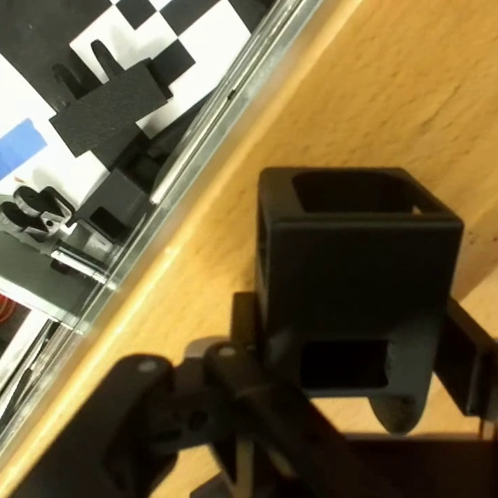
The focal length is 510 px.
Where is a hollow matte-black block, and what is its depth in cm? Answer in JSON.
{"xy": [362, 277], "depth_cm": 12.0}
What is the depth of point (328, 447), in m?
0.083
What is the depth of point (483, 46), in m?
0.141
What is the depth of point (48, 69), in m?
0.361
